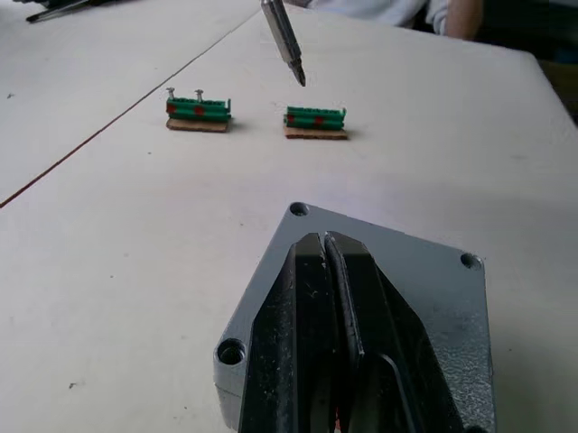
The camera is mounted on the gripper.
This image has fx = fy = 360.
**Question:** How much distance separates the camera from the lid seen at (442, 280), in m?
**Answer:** 0.126 m

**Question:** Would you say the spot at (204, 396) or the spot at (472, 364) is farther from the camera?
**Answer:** The spot at (204, 396)

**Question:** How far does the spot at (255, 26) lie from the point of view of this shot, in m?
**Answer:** 0.455 m

